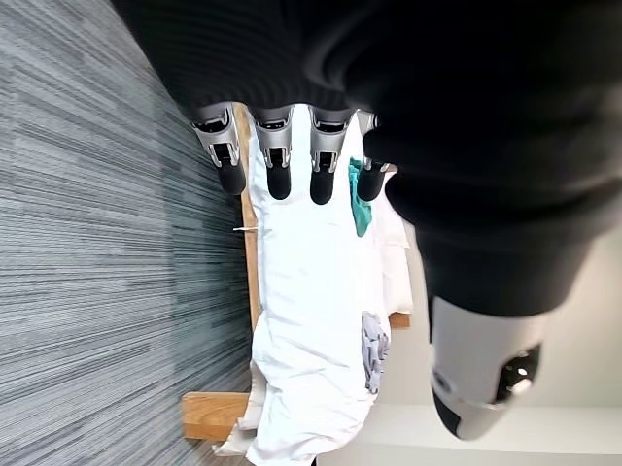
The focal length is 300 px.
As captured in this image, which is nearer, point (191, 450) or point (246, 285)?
point (191, 450)

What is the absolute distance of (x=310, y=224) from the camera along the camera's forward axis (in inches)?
32.15

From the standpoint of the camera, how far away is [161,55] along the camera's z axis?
0.066m

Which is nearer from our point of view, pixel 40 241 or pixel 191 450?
pixel 40 241

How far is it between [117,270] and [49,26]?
541mm

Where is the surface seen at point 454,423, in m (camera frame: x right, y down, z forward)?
(0.039, 0.050, 0.088)

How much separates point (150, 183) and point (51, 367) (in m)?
0.495

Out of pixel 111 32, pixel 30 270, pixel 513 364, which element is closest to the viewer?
pixel 513 364

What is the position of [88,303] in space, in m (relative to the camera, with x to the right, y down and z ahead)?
(-0.504, 0.116, 0.674)

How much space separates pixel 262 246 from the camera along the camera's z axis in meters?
0.878

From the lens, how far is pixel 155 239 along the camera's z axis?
2.819 feet

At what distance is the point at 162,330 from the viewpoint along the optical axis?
856 millimetres

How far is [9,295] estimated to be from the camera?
1.767ft

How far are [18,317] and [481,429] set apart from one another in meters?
0.752

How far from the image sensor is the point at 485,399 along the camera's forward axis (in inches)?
2.87

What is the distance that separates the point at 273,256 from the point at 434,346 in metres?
0.777

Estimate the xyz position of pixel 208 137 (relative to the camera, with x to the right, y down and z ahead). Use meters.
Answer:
(-0.048, -0.050, 0.134)

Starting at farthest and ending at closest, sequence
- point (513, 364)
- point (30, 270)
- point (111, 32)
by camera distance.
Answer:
1. point (111, 32)
2. point (30, 270)
3. point (513, 364)

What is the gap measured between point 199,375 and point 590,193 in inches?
43.52

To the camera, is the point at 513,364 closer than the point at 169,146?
Yes

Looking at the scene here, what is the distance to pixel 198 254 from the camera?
3.346ft

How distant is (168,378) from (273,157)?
35.83 inches

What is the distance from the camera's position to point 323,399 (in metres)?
0.766
